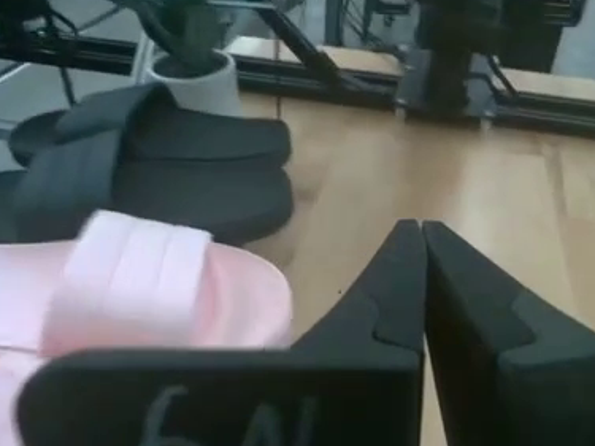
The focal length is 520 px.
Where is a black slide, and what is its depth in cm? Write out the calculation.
Position in the image: (173, 134)
Endpoints: (18, 125), (286, 125)
Apparent span = 286 − 18 = 268 px
Physical span ≈ 23.4 cm
Depth = focal length × physical span ÷ apparent span = 520 × 23.4 ÷ 268 = 45.4 cm
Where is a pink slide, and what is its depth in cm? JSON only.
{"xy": [135, 286], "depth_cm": 27.9}
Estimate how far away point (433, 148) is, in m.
0.611
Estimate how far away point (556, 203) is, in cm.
53.6
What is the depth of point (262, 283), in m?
0.325
